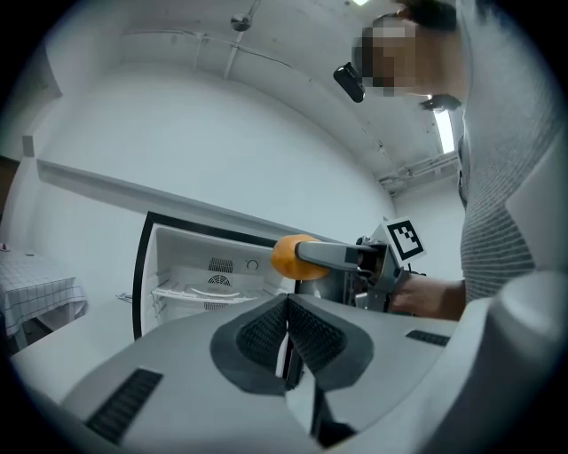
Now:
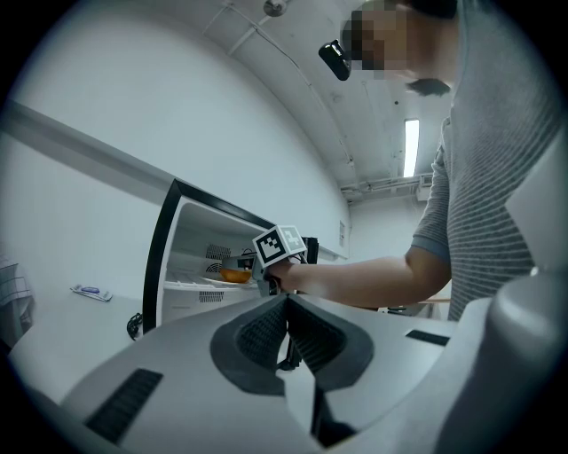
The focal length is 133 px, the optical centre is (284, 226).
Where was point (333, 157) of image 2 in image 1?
[360, 147]
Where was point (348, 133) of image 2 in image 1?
[369, 118]
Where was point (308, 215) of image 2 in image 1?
[341, 215]
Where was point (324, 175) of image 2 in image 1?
[355, 168]
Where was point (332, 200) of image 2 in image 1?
[369, 195]
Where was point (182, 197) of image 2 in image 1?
[154, 224]
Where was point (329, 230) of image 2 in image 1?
[370, 228]
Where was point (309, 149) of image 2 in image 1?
[332, 145]
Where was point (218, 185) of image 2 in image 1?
[237, 201]
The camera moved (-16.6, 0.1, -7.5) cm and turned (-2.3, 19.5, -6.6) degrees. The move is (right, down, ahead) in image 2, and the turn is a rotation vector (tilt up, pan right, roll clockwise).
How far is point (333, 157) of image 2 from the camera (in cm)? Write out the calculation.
Same point in image 1: (360, 147)
Lens distortion: too large to triangulate
Estimated depth ≈ 227.7 cm
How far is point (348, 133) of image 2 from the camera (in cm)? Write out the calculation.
Same point in image 1: (369, 118)
Lens distortion: too large to triangulate
Estimated depth ≈ 184.2 cm
